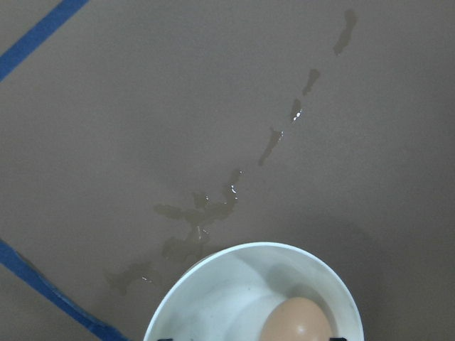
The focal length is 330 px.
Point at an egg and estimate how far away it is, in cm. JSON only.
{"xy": [297, 320], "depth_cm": 19.6}
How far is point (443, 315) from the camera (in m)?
0.248
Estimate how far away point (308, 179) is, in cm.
22.7
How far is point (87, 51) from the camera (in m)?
0.196
